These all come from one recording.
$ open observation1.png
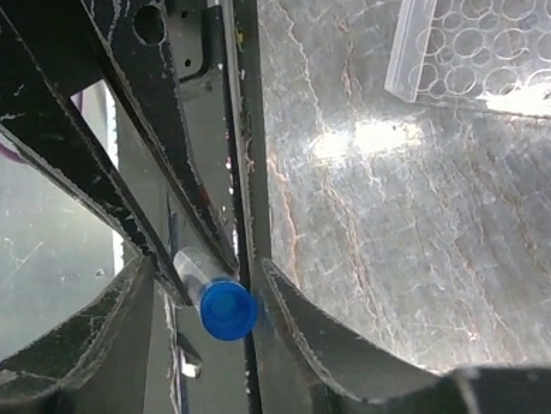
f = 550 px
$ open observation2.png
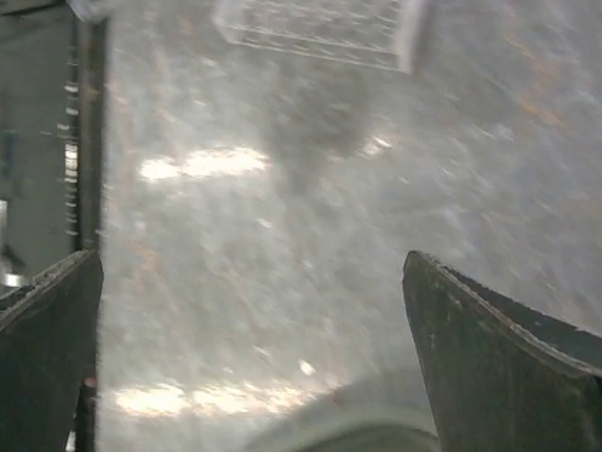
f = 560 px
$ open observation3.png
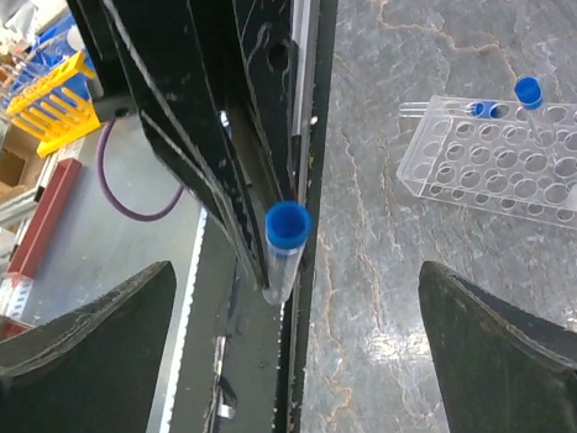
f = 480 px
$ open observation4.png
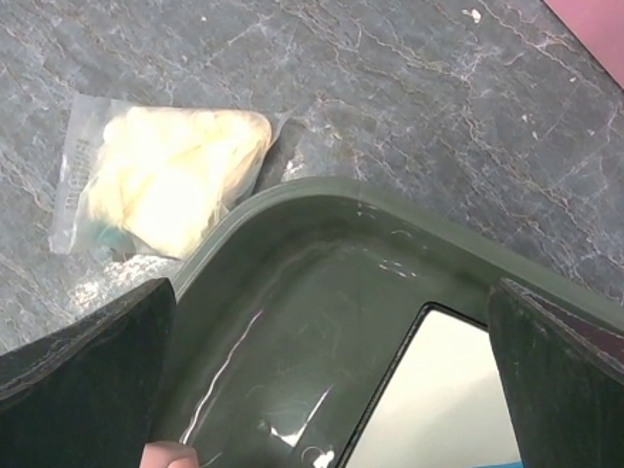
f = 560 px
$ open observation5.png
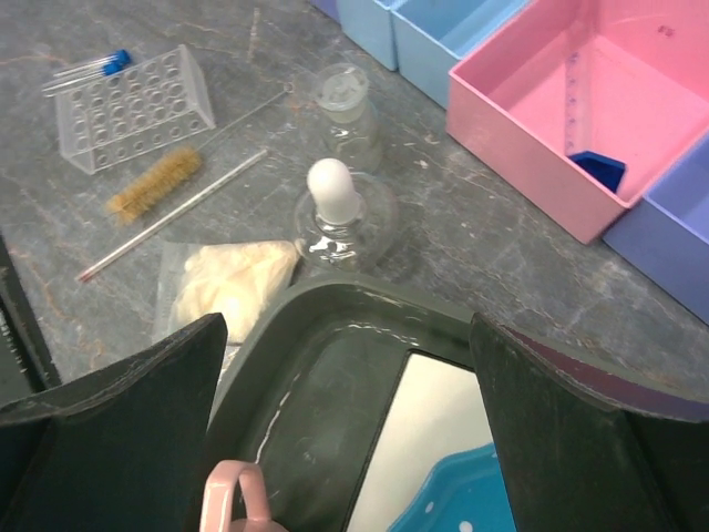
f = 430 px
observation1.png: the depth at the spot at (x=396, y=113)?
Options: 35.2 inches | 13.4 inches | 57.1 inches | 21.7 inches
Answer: 13.4 inches
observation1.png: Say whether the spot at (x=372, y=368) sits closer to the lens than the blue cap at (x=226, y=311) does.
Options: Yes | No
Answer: Yes
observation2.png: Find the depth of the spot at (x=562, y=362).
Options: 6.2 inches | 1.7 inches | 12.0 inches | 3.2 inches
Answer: 3.2 inches
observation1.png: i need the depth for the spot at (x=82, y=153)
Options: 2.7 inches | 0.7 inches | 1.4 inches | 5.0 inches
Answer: 5.0 inches
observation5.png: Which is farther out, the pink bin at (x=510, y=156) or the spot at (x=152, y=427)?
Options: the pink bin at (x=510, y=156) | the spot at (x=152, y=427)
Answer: the pink bin at (x=510, y=156)
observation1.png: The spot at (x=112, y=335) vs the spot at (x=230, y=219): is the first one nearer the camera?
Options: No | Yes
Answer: Yes
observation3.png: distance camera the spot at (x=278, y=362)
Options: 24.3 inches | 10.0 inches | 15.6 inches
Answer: 15.6 inches
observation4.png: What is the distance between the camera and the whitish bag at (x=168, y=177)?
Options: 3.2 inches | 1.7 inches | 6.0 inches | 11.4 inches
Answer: 11.4 inches
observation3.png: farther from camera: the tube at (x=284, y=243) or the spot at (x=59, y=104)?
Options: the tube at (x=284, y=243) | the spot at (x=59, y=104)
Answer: the spot at (x=59, y=104)
